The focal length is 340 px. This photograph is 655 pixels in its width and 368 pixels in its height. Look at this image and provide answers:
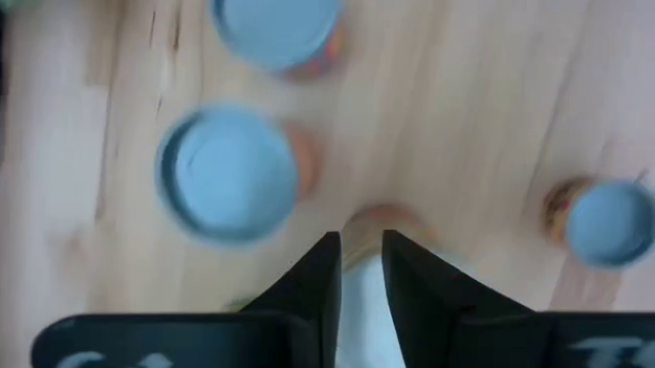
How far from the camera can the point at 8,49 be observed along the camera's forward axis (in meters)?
0.286

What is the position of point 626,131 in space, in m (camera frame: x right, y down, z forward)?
(0.224, -0.039, 0.251)

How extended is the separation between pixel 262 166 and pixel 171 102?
170 mm

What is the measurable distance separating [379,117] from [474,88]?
7.4 cm

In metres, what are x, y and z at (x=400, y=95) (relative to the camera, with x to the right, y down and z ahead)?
(0.057, -0.068, 0.262)

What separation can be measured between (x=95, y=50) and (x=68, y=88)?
0.134ft

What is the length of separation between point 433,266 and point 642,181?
11.02 inches

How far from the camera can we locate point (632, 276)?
10.36 inches

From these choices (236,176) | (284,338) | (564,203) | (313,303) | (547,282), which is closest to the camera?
(284,338)

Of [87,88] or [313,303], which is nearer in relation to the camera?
[313,303]

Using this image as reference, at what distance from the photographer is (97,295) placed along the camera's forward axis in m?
0.309

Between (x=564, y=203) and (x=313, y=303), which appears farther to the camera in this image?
(x=564, y=203)

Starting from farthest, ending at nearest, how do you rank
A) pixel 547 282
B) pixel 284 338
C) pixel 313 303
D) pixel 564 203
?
pixel 547 282, pixel 564 203, pixel 313 303, pixel 284 338

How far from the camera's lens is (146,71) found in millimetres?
278

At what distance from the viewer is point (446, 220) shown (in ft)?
0.889

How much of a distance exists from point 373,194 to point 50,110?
0.932 feet

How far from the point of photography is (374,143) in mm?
269

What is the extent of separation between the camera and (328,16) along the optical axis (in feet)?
0.556

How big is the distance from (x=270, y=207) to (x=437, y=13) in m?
0.200

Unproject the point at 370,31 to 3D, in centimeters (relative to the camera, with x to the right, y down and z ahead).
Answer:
(3.3, -11.6, 25.8)

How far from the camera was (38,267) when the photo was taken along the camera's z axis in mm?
311

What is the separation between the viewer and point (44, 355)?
3.6 centimetres

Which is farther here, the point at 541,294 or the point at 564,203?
the point at 541,294
